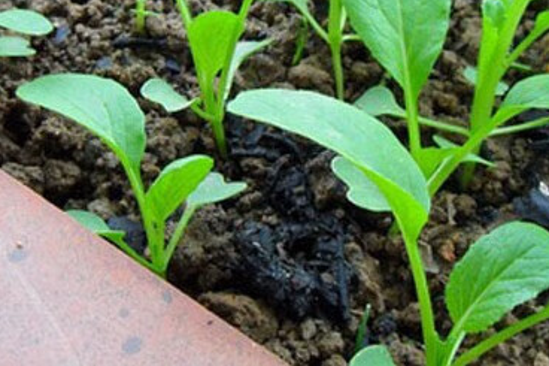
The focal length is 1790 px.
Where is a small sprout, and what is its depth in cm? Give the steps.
Position in the image: (130, 151)
Endpoints: (55, 73), (184, 229)
Apparent size = √((184 − 55)² + (229 − 73)²) = 202 px
Physical size ≈ 5.2 cm
Distance = focal length × physical size ÷ apparent size = 1790 × 5.2 ÷ 202 = 46.1 cm
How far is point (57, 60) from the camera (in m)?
0.529
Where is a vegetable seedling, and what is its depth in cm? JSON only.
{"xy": [223, 26], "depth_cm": 47.5}
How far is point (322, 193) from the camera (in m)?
0.487
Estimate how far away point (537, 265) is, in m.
0.421
